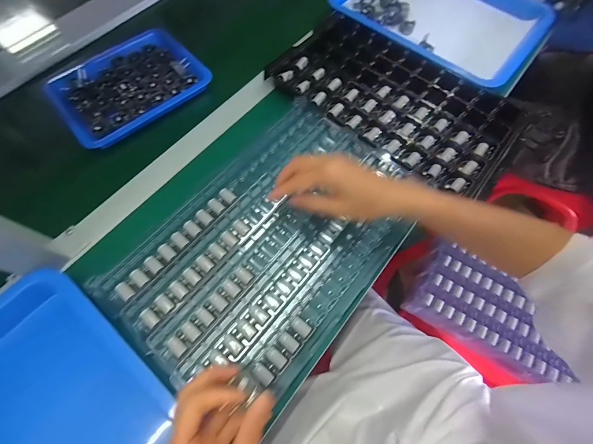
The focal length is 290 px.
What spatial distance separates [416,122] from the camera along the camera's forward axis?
1.373 feet

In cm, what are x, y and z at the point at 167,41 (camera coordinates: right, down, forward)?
(-22.3, -31.2, 49.1)

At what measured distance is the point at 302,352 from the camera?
30.4cm

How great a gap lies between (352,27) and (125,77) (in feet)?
1.267

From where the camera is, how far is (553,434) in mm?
254

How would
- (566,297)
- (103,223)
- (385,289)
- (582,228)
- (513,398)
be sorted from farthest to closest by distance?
1. (385,289)
2. (582,228)
3. (103,223)
4. (513,398)
5. (566,297)

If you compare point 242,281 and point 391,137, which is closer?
point 242,281

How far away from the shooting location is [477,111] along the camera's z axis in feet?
1.390

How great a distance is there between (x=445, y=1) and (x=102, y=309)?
0.752m

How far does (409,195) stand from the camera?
288 mm

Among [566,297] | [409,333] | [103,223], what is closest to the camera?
[566,297]

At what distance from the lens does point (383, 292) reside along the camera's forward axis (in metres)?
1.042

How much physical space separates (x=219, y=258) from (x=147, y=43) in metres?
0.415

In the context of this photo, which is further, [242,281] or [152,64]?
[152,64]

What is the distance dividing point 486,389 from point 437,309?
13.0 cm

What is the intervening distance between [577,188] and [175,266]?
824mm

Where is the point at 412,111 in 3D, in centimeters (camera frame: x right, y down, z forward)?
(17.5, -16.8, 44.3)

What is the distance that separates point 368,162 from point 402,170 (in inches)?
1.79

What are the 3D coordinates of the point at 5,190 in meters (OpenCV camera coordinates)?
(-0.572, -0.061, 0.555)

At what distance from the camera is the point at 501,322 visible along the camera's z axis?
52.6 centimetres

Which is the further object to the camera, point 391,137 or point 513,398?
point 391,137

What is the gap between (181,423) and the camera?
0.206 m

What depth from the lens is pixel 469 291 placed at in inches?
21.29
